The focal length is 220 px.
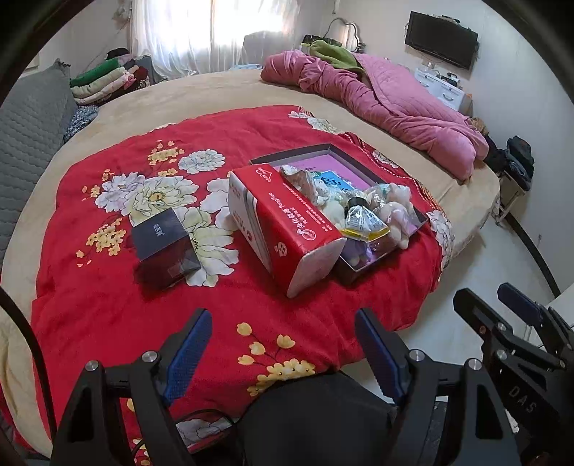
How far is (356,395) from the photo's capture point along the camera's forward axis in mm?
212

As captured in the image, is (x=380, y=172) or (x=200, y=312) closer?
(x=200, y=312)

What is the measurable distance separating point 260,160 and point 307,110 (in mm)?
514

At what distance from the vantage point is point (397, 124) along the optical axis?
2.258ft

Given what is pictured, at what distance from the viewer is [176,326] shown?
0.805 ft

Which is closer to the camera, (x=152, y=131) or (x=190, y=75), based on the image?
(x=152, y=131)

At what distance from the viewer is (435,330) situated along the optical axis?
2.428ft

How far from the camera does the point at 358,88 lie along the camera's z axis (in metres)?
0.808

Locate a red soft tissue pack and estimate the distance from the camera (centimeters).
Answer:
[284,222], 25.3 centimeters

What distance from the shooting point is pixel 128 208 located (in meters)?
0.372

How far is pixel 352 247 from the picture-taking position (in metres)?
0.307

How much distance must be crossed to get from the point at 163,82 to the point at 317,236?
1795 millimetres

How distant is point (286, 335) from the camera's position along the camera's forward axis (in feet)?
0.787

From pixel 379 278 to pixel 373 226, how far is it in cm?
8.5

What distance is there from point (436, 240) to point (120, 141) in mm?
971

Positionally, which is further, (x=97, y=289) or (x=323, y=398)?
(x=97, y=289)

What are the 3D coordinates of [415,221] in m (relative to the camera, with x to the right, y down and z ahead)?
(0.260, -0.027, 0.398)

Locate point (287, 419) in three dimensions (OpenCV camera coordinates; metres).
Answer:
(0.001, 0.201, 0.179)
